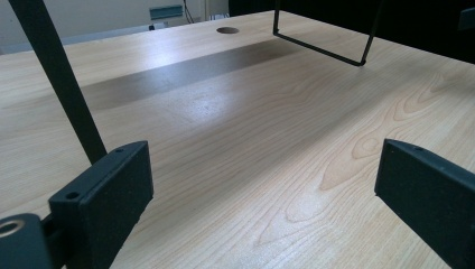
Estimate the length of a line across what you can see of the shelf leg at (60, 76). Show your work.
True size ≈ 1.0 cm
Edges: (50, 82), (72, 71)
Apparent size = √((72 − 50)² + (82 − 71)²) = 25 px
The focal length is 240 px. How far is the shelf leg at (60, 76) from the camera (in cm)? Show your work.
Distance from the camera = focal length × true size ÷ apparent size = 240 × 1.0 ÷ 25 = 9.6 cm
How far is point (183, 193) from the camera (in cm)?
14.3
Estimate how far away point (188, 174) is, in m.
0.155
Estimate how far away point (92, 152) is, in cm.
12.5
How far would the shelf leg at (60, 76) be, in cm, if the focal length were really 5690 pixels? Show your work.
Distance from the camera = focal length × true size ÷ apparent size = 5690 × 1.0 ÷ 25 = 227.6 cm
